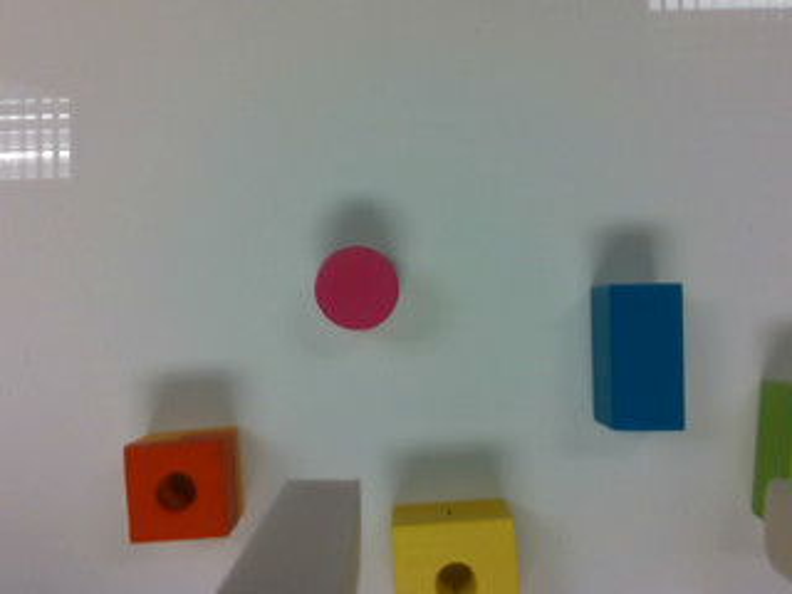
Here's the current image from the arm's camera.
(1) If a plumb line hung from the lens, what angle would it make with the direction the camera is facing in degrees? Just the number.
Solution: 1
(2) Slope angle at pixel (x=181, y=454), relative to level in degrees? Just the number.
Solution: 3
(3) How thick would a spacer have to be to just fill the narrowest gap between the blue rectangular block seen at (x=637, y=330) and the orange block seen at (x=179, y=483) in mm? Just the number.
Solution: 153
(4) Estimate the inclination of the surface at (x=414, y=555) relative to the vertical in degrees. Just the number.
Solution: 87
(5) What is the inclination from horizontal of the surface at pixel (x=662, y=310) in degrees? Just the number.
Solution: 1
